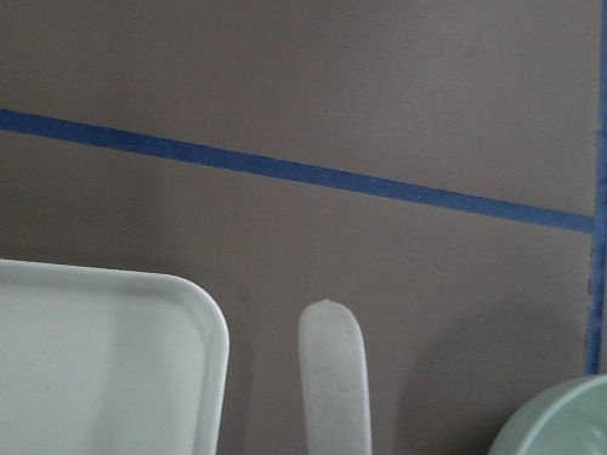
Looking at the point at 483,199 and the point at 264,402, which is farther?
the point at 483,199

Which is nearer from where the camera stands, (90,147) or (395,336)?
(90,147)

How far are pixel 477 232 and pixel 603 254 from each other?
80 millimetres

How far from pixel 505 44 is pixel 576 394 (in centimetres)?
19.7

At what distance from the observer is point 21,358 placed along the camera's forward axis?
25.2 centimetres

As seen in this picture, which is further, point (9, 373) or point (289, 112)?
point (289, 112)

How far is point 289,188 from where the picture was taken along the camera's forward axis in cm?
29.1

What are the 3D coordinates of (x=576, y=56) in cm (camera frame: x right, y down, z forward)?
(16.4, -10.3, 33.9)

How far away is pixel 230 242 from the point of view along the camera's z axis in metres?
0.281

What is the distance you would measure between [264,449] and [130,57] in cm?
20.4

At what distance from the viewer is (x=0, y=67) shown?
0.877 feet

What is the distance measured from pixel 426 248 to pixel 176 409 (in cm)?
15.0

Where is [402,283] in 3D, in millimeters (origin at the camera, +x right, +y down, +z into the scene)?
(52, 29, 298)

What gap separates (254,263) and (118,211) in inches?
2.77

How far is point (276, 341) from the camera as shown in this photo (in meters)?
0.280

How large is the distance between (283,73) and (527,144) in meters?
0.146

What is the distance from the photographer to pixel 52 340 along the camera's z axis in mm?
256

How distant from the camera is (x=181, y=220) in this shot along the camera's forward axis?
0.909 ft

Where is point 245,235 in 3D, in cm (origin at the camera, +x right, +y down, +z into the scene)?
(-2.9, 0.4, 28.3)

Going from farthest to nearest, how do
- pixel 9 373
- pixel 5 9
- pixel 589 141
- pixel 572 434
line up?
pixel 589 141 > pixel 572 434 > pixel 5 9 > pixel 9 373

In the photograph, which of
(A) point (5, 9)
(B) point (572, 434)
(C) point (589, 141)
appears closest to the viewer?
(A) point (5, 9)

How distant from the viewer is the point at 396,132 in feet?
1.008

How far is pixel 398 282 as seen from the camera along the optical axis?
0.976 feet
